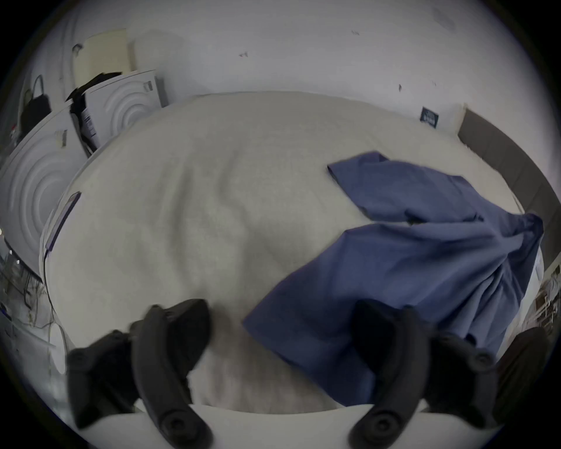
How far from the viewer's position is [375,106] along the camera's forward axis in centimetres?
77.2

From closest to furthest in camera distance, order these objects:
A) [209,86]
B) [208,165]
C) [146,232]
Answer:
[146,232] → [208,165] → [209,86]

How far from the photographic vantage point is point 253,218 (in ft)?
0.66

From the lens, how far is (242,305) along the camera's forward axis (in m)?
0.14

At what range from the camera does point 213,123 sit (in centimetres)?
41.7

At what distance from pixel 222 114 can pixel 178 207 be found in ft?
1.50

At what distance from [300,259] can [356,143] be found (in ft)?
1.08

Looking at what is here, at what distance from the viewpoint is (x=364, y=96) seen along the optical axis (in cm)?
76.2

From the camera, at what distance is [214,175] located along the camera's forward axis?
25.2cm

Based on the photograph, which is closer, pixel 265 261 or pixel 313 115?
pixel 265 261

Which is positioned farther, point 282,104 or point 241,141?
point 282,104

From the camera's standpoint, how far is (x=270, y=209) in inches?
8.28

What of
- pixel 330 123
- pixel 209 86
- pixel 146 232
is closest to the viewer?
pixel 146 232

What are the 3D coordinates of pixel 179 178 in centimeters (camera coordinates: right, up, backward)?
(-18.1, 8.3, -25.3)

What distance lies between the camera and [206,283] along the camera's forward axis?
154 millimetres

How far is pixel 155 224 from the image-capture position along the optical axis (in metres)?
0.20

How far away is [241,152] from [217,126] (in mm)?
202

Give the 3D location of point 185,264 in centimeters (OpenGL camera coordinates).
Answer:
(-10.8, -4.5, -16.5)

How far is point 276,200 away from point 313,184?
0.206 feet

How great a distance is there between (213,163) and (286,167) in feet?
0.43

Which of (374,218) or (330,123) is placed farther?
(330,123)

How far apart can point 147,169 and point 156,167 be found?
0.03 meters

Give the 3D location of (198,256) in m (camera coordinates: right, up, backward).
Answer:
(-0.094, -0.036, -0.171)
